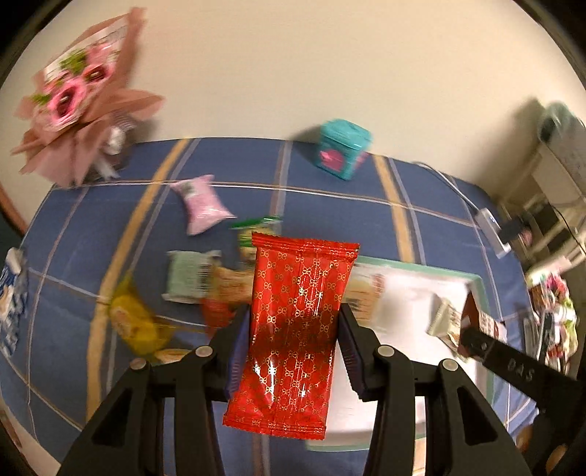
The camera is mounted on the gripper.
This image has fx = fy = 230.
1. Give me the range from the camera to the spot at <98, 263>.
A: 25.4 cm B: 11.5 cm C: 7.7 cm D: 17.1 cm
A: 25.4 cm
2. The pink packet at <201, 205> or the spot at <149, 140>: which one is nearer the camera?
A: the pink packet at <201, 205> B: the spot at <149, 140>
A: the pink packet at <201, 205>
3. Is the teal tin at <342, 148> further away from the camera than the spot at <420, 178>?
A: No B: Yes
A: No
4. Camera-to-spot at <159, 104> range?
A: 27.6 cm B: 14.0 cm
A: 27.6 cm
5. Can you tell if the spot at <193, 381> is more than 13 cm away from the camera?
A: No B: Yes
A: No
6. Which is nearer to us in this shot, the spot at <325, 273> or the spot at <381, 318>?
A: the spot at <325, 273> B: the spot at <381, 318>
A: the spot at <325, 273>
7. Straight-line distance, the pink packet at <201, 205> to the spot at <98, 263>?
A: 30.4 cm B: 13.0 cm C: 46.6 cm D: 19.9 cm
D: 19.9 cm
